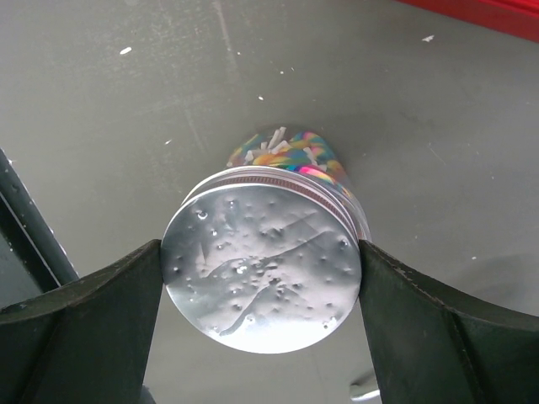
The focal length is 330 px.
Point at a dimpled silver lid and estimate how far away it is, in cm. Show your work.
Pixel: (261, 264)
Edges: (162, 268), (360, 268)
Size in pixels = 360 − 162 = 198 px
True size ≈ 7.9 cm
Depth = focal length × true size / size in pixels = 330 × 7.9 / 198 = 13.2 cm
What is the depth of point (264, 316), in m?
0.14
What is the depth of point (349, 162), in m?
0.23
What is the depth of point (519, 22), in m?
0.18
